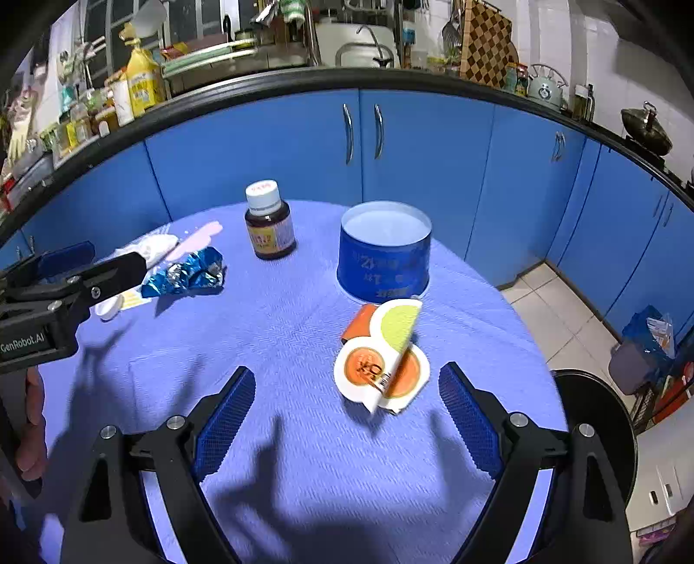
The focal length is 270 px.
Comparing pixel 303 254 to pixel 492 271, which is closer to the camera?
pixel 303 254

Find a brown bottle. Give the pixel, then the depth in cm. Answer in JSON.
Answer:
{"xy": [269, 221], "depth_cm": 22.4}

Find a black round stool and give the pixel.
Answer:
(594, 417)

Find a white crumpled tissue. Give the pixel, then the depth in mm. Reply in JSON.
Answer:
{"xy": [152, 247], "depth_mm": 254}

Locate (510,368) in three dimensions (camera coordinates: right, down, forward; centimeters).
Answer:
(11.5, 5.2, 15.7)

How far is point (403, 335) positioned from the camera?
144 mm

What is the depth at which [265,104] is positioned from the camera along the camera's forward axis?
328 millimetres

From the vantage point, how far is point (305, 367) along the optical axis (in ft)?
0.556

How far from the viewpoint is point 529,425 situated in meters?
0.062

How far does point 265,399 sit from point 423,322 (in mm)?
123

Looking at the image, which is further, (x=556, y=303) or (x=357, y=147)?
(x=556, y=303)

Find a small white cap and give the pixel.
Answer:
(107, 309)

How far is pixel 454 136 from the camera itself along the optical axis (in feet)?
1.589

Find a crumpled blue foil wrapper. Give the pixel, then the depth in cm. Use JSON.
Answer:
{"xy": [187, 274], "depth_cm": 21.0}

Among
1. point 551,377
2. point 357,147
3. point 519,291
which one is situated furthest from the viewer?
point 519,291

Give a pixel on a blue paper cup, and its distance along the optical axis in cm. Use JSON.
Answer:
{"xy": [384, 252], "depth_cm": 17.5}

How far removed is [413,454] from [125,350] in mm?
245

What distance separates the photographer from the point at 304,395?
15.5 centimetres

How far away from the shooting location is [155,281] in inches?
7.81

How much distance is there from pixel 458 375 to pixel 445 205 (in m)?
0.616

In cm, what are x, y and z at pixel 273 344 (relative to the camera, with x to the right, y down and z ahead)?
(-5.2, 3.5, 18.3)

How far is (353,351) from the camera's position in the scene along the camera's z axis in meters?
0.135

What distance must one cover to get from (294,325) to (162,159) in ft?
1.226
